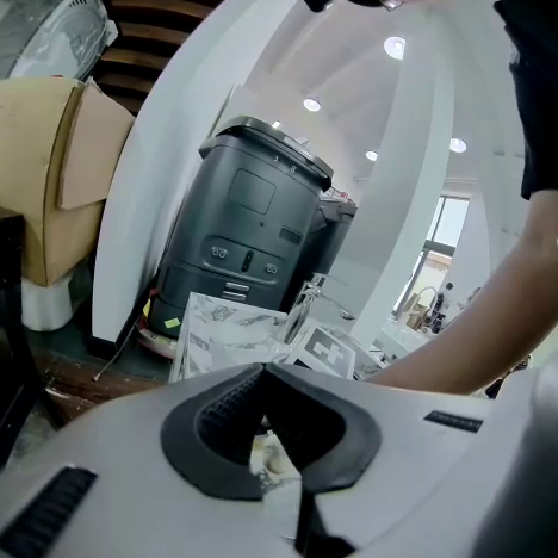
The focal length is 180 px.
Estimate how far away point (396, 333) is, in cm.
79.7
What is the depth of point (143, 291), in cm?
93.0
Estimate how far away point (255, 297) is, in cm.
76.0
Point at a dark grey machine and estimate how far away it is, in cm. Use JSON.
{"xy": [253, 199], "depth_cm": 61.8}
